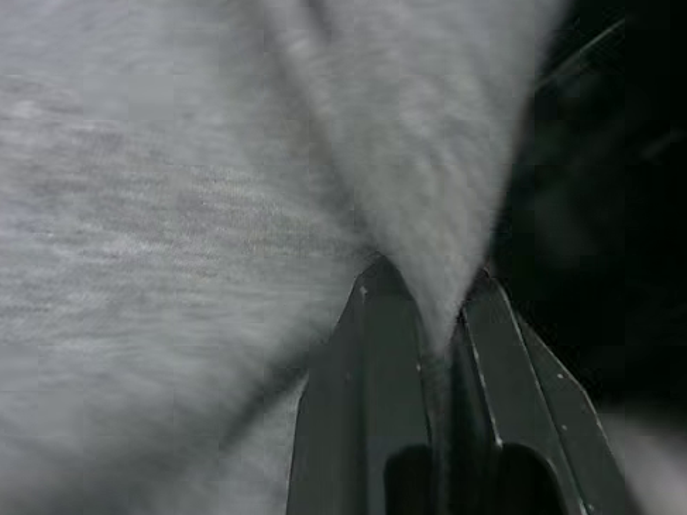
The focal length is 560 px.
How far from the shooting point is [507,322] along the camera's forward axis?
0.231 feet

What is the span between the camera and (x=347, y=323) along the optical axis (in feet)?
0.238

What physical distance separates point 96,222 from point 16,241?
0.014 metres

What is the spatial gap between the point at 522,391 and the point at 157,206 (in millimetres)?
71

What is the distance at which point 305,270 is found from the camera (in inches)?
3.68

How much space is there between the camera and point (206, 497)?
0.075 meters

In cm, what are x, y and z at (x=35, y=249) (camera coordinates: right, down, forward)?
(-5.3, -0.2, 9.7)

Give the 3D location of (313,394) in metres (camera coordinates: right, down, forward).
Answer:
(-0.004, 0.017, 0.069)

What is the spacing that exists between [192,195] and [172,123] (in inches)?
0.77

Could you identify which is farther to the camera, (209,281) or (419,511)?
(209,281)

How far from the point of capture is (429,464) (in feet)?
0.204

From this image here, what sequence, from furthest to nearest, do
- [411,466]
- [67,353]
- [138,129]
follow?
1. [138,129]
2. [67,353]
3. [411,466]

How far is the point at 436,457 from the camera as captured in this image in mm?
70

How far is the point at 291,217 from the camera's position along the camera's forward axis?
98 mm

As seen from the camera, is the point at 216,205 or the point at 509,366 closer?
the point at 509,366

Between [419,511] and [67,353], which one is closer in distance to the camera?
[419,511]

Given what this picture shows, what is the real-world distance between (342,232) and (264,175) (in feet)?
0.066

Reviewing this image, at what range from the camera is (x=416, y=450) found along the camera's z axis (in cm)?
6.1

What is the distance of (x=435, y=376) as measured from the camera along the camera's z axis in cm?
7.2

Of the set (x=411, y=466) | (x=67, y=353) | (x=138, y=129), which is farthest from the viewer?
(x=138, y=129)

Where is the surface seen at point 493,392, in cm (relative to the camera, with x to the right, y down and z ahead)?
(1.7, 1.6, 6.5)
